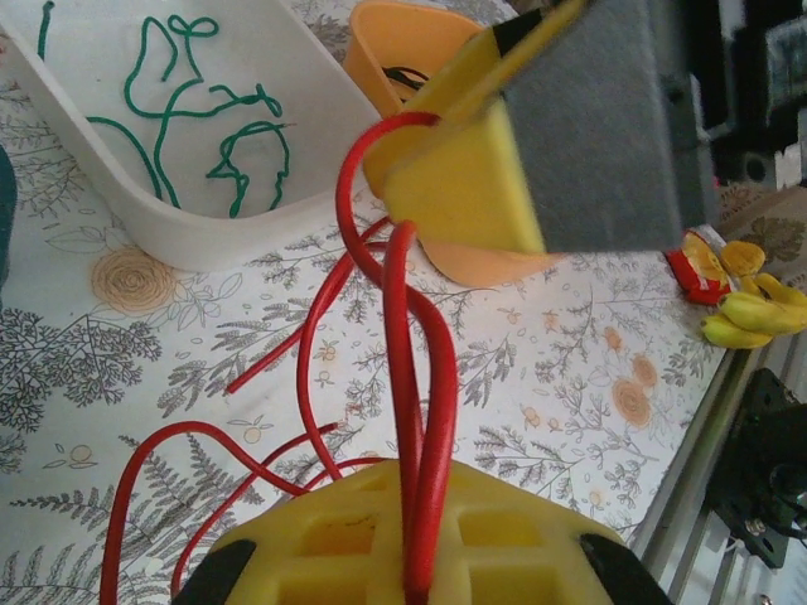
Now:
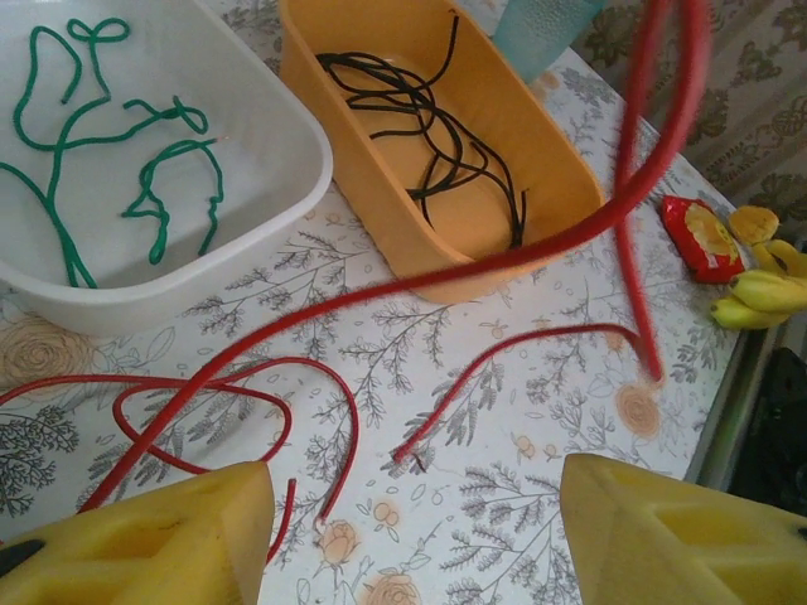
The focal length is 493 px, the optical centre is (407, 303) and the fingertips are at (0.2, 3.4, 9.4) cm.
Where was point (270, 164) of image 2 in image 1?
[331, 150]
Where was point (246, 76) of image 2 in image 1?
[322, 72]
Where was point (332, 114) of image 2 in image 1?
[392, 113]
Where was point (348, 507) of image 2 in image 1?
[379, 442]
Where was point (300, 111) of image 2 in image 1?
[368, 105]
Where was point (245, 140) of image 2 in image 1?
[311, 128]
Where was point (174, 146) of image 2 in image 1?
[252, 126]
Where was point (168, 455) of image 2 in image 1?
[233, 376]
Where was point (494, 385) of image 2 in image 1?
[507, 361]
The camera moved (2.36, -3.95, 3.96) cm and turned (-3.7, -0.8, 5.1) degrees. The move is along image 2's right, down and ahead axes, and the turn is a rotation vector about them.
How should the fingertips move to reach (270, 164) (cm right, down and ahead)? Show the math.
In image 1: (331, 150)
Lens distortion: small
Without the rotation = (331, 150) rotated by (3.7, 0.8, -5.1) degrees = (321, 122)
Shift in x = 321 - 270 = 51 px
Pixels from centre = 321 - 407 = -86 px
Depth = (focal length × move right - pixels from centre × move ahead) / shift = (493 × 2.36 - (-86) × 3.96) / 51 = (1163.48 - (-340.56)) / 51 = 1504.04 / 51 = 29.5 cm
Right of the camera = (x - centre x) × depth / focal length = (270 - 407) × 29.5 / 493 = -8.2 cm
Down from the camera = (y - centre y) × depth / focal length = (164 - 303) × 29.5 / 493 = -8.3 cm
Offset = (right, down, depth) - fingertips = (-8.2, -8.3, 29.5) - (0.2, 3.4, 9.4) = (-8.4, -11.7, 20.1) cm
Between the fingers? no
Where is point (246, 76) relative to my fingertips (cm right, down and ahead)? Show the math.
In image 1: (322, 72)
Lens distortion: small
Without the rotation = (322, 72) rotated by (3.7, 0.8, -5.1) degrees = (304, 41)
Shift in x = 304 - 246 = 58 px
Pixels from centre = 304 - 407 = -103 px
Depth = (focal length × move right - pixels from centre × move ahead) / shift = (493 × 2.36 - (-103) × 3.96) / 58 = (1163.48 - (-407.88)) / 58 = 1571.36 / 58 = 27.1 cm
Right of the camera ≈ -9.0 cm
Down from the camera ≈ -12.6 cm
Offset = (right, down, depth) - fingertips = (-9.0, -12.6, 27.1) - (0.2, 3.4, 9.4) = (-9.2, -16.0, 17.7) cm
Between the fingers? no
